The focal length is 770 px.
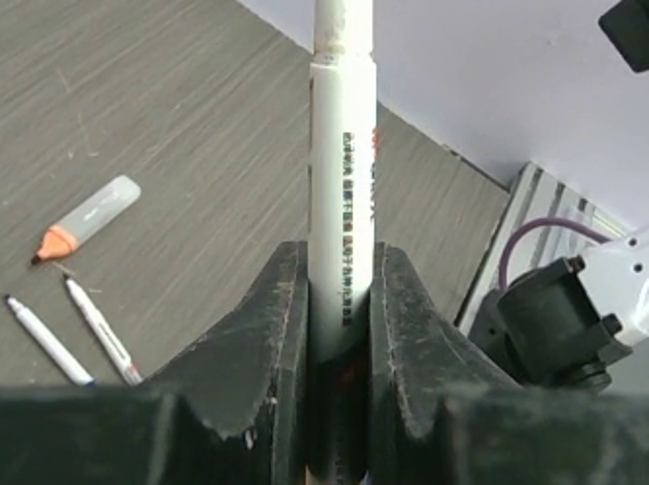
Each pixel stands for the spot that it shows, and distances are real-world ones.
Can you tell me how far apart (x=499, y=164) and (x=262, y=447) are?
2.679 ft

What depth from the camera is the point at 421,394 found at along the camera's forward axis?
0.260ft

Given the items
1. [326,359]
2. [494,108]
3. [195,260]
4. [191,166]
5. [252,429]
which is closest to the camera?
[252,429]

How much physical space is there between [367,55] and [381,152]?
25.71 inches

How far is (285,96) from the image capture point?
2.443 ft

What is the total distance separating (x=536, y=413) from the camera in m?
0.036

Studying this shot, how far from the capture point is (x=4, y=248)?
530mm

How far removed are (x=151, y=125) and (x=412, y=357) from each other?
0.590m

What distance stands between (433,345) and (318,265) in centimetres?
2.8

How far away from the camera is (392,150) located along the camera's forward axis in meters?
0.767

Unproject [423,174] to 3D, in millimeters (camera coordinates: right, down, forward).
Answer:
(100, -69, 764)

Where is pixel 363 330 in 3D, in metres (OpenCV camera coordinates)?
(0.006, 0.013, 0.119)

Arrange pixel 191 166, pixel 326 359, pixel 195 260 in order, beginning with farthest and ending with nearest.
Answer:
pixel 191 166 → pixel 195 260 → pixel 326 359

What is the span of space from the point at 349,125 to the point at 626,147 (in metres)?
0.741

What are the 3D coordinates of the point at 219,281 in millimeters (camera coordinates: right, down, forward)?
(-79, 28, 587)

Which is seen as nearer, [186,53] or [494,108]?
[186,53]

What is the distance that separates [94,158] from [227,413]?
56.5 cm

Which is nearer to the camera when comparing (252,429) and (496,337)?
(252,429)

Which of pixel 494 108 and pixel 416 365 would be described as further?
pixel 494 108

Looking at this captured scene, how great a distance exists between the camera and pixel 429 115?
0.851 metres

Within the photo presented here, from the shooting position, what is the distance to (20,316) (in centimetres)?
50.2

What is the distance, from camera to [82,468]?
0.112 feet

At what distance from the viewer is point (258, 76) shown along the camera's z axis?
74.5 cm
